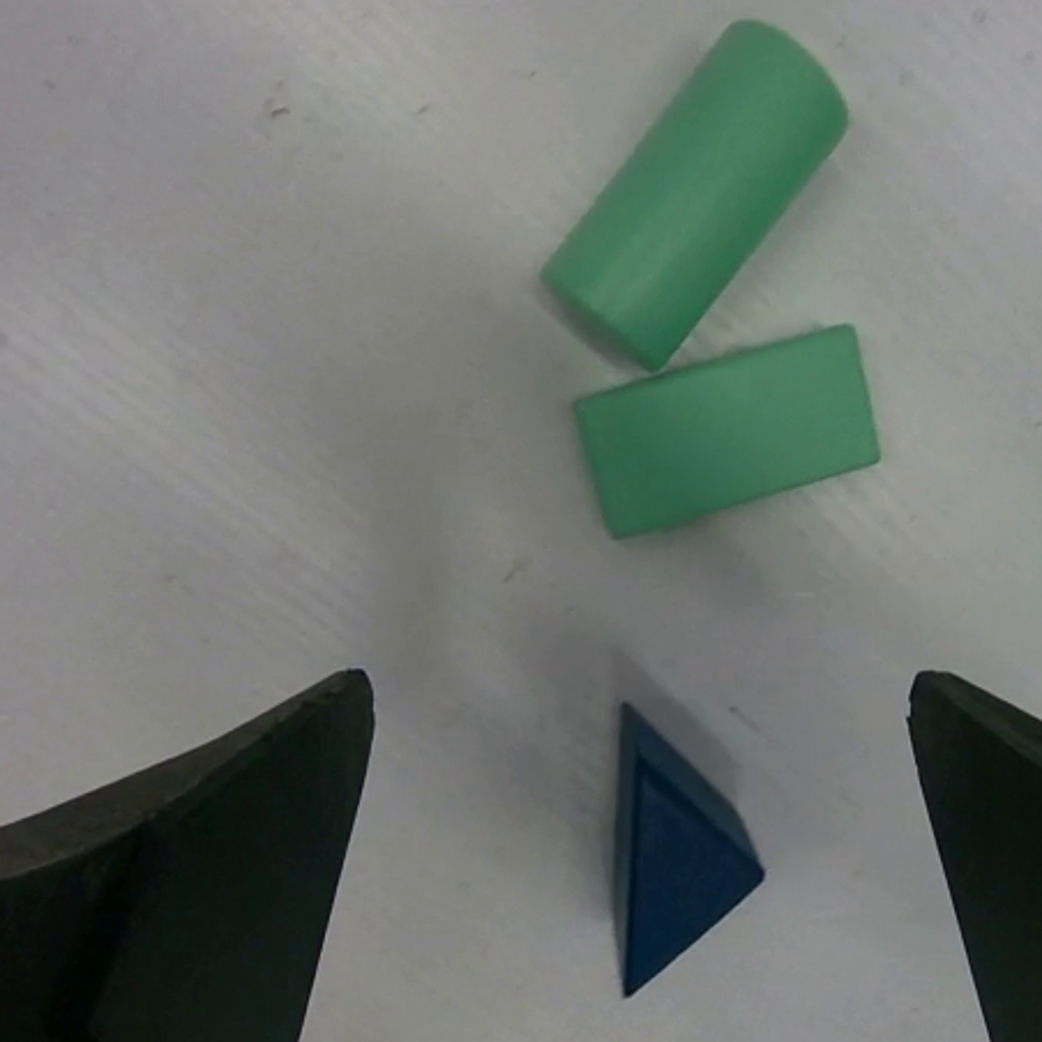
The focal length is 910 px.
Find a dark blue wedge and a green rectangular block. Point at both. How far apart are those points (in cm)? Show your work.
Dark blue wedge: at (674, 858), depth ≈ 18.0 cm
Green rectangular block: at (729, 429), depth ≈ 18.1 cm
Gap in the image plane ≈ 8.6 cm
Depth gap = 18.1 − 18.0 = 0.1 cm
Total distance = √(gap in the image plane² + depth gap²) = √(8.6² + 0.1²) = 8.6 cm
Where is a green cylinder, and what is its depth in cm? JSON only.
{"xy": [697, 194], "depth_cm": 16.2}
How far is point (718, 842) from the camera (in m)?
0.181
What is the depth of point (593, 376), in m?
0.190
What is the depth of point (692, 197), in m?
0.162
